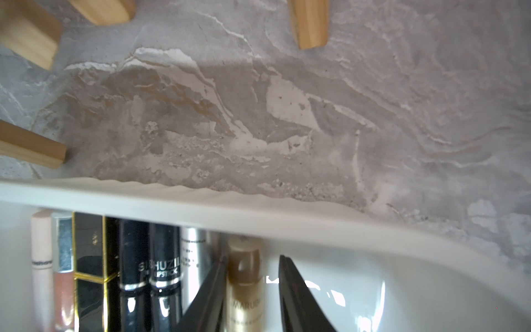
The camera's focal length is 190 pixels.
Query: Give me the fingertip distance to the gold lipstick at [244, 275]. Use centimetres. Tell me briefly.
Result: Around 1 centimeter to the gold lipstick at [244, 275].
